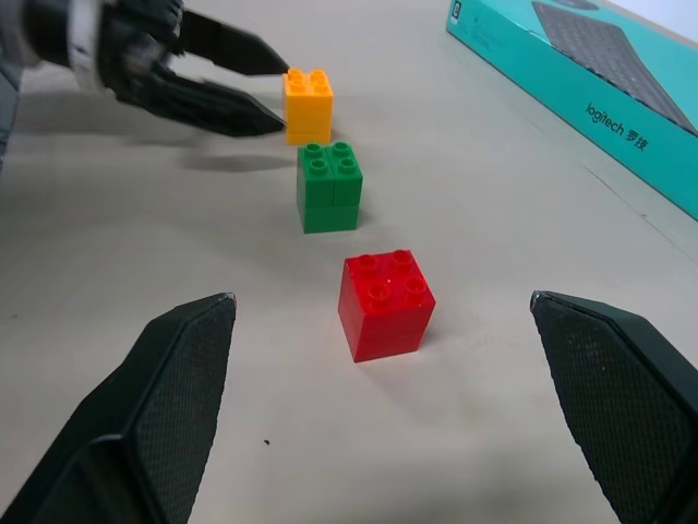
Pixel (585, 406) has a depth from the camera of 8.1 centimetres.
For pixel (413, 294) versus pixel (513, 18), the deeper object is pixel (513, 18).
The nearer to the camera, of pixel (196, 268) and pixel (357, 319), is pixel (357, 319).
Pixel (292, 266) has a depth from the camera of 22.3 centimetres.
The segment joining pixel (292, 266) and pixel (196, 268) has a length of 4.8 centimetres.
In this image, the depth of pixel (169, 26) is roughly 23.0 centimetres.
